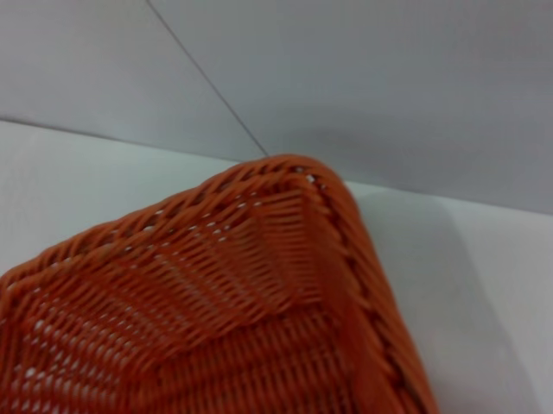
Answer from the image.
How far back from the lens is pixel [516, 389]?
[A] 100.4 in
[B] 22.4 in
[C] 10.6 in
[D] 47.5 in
C
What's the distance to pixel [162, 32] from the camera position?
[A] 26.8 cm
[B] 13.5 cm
A
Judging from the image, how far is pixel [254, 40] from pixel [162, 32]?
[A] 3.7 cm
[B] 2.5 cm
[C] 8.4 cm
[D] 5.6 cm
D
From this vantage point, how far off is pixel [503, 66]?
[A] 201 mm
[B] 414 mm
A
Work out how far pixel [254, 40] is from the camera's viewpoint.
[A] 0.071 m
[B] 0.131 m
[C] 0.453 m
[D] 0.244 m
D
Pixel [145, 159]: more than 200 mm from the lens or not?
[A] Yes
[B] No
A
